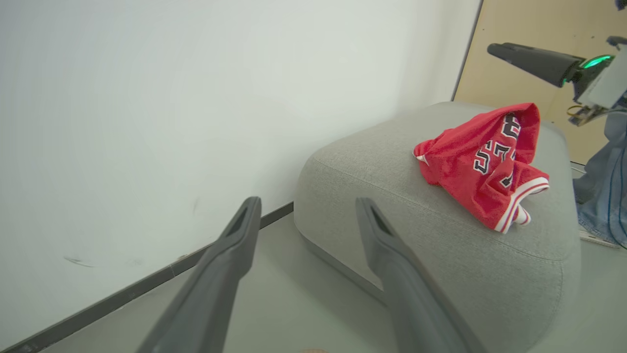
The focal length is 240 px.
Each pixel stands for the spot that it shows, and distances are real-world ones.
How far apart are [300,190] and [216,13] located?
0.435 meters

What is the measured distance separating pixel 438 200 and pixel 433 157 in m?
0.080

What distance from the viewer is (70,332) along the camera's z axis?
50.1cm

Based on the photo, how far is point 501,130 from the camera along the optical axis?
1.227 ft

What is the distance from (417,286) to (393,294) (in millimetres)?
11

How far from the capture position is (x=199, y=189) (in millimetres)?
623

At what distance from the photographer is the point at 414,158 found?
0.520 metres

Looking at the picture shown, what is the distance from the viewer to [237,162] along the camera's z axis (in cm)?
67.3

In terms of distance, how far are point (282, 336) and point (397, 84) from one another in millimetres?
1095

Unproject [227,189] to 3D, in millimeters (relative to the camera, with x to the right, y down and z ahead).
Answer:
(-251, 8, 684)

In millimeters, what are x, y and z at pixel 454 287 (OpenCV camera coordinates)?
(241, 172, 396)

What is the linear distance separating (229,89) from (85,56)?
0.882 ft

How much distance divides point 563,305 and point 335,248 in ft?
1.338

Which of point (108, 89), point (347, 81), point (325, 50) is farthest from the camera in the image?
point (347, 81)

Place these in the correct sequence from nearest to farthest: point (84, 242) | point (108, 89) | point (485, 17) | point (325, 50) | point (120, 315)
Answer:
point (108, 89)
point (84, 242)
point (120, 315)
point (325, 50)
point (485, 17)

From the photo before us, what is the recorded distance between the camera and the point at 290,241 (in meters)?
0.808

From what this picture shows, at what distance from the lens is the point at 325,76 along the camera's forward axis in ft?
2.508

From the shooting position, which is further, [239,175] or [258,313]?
[239,175]

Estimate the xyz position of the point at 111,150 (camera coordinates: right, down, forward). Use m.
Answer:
(-0.403, -0.073, 0.456)

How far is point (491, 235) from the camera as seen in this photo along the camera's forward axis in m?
0.367

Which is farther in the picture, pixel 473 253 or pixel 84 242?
pixel 84 242

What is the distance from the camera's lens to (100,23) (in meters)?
0.375
